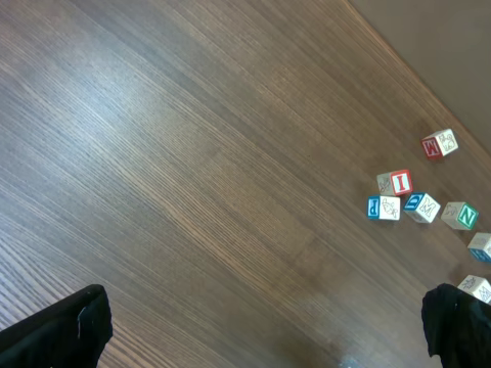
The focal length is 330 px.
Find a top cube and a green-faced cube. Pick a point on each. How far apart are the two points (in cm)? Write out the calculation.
Top cube: at (439, 143), depth ≈ 45.9 cm
Green-faced cube: at (459, 216), depth ≈ 46.0 cm
Offset across the image ≈ 10.5 cm
Depth offset = 46.0 - 45.9 = 0.1 cm
Total distance = √(offset across the image² + depth offset²) = √(10.5² + 0.1²) = 10.5 cm
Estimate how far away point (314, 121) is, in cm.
44.6
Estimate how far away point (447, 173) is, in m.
0.498
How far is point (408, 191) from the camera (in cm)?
43.8
